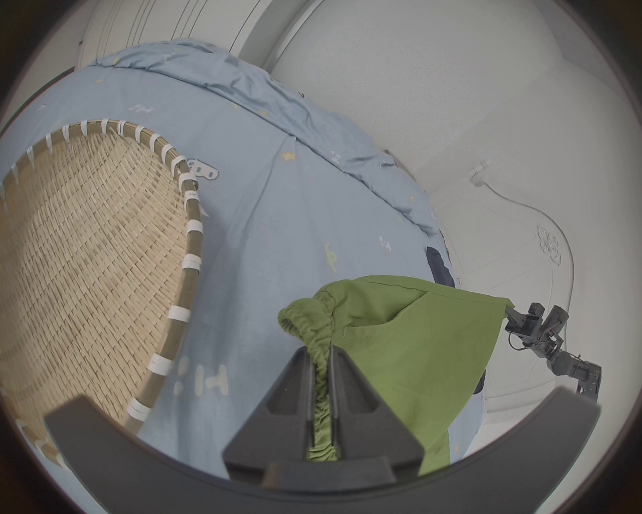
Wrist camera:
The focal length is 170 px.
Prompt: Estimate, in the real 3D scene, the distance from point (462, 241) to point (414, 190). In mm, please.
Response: 541 mm

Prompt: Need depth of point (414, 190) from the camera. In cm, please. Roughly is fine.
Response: 67 cm

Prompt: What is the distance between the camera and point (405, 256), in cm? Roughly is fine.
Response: 46 cm

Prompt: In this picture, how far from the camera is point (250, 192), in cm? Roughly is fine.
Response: 23 cm

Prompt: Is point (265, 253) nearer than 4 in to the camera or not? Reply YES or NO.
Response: NO

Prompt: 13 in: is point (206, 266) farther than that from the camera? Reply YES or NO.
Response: NO

